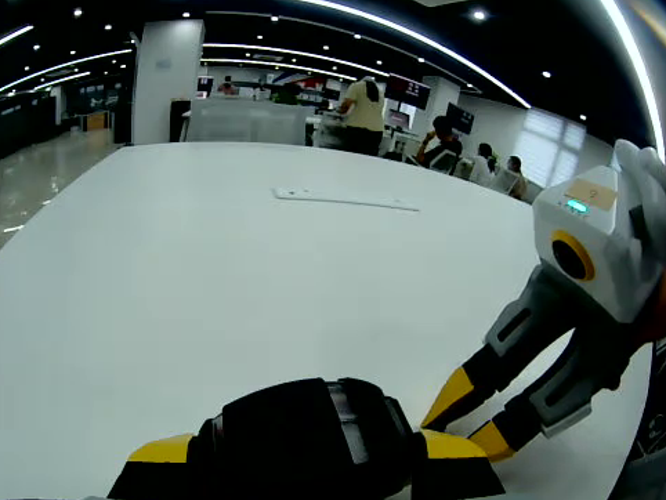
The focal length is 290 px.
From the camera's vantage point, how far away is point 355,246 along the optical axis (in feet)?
1.226

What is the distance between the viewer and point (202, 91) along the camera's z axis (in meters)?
5.154

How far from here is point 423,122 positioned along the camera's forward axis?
606.1cm

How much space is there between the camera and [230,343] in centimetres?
19.6

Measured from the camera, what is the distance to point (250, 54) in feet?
18.644

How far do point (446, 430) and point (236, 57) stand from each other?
7586mm

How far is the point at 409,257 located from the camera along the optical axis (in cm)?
38.1

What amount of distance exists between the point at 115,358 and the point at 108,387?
26mm

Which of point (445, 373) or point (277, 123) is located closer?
point (445, 373)

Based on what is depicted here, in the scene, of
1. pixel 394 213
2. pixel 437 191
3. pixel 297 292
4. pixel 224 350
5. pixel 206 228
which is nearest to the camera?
pixel 224 350

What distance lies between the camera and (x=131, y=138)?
14.349 feet

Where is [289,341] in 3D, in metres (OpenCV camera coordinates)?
(-0.033, 0.068, 0.210)

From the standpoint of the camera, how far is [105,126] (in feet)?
13.275

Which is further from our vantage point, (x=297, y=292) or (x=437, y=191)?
(x=437, y=191)

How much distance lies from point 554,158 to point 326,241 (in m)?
6.466

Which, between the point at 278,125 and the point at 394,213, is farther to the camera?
the point at 278,125

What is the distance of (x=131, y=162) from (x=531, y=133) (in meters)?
6.933

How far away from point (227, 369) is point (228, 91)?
6.562m

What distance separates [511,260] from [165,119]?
607.7 cm

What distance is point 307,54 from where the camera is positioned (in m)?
5.809

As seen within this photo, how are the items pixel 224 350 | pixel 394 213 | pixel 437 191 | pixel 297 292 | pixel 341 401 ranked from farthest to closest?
pixel 437 191 > pixel 394 213 > pixel 297 292 > pixel 224 350 > pixel 341 401

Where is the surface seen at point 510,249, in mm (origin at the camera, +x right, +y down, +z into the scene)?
(374, -14, 539)

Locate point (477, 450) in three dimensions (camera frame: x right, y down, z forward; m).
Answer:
(0.051, 0.066, 0.074)
